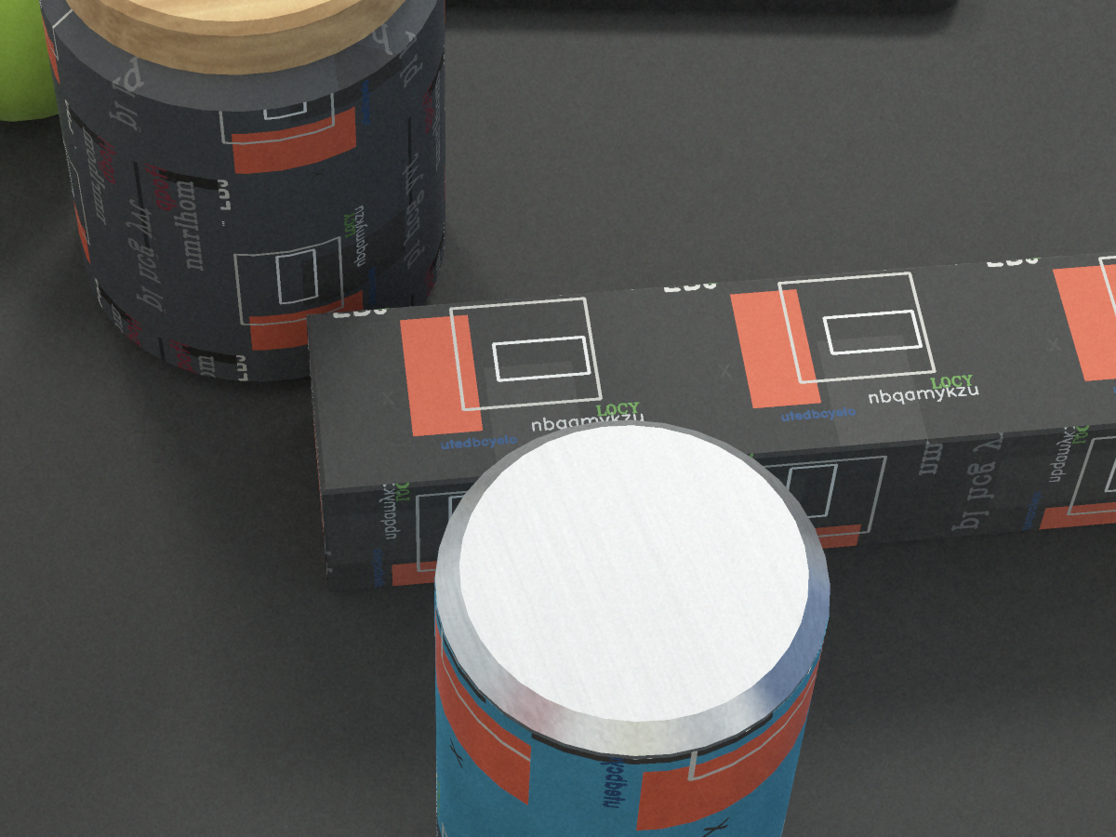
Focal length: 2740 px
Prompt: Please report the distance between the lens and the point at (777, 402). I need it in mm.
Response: 577

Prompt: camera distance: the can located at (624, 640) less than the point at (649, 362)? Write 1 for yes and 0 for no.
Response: 1

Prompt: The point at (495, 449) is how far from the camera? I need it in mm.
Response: 568

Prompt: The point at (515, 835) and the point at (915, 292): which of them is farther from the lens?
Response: point at (915, 292)

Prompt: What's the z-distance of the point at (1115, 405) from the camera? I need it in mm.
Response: 580

